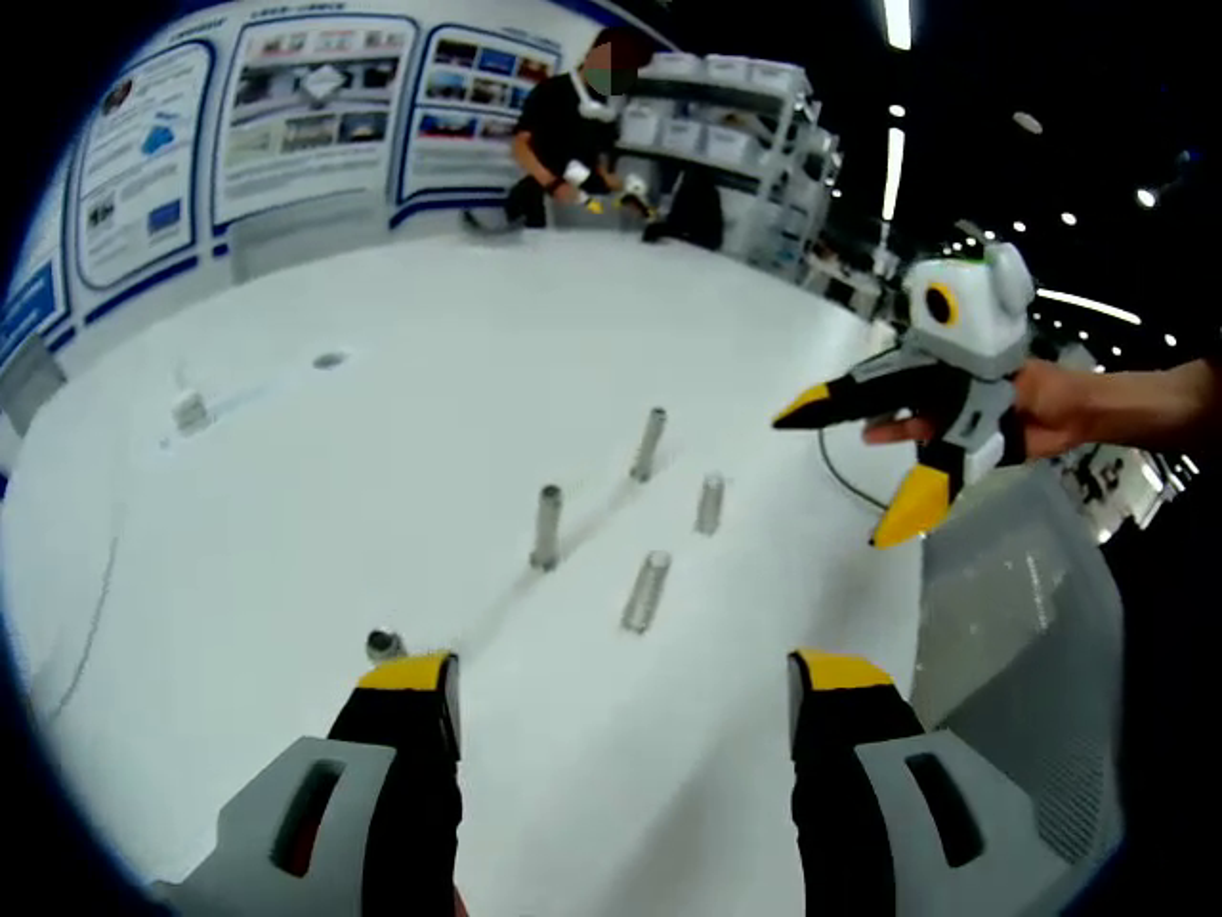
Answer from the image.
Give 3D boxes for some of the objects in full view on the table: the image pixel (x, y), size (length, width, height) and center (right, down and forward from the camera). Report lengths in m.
metal cylinder: [545, 554], [0.013, 0.012, 0.058], [-0.035, 0.041, 0.213] m

